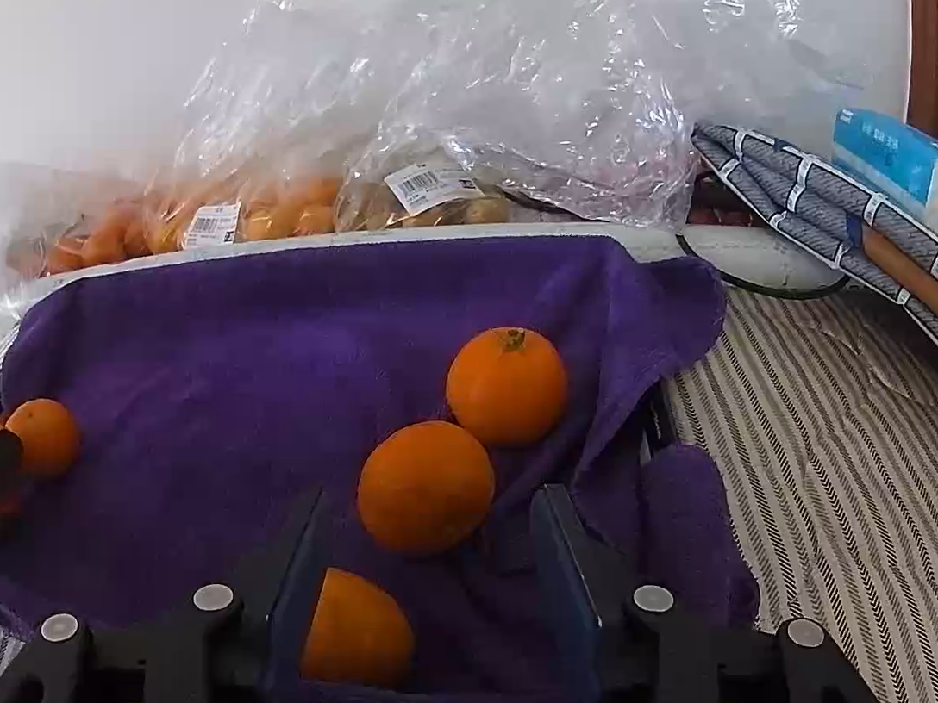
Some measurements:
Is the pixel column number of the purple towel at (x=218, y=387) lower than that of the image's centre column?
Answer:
yes
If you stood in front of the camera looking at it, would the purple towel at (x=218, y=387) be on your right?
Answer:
yes
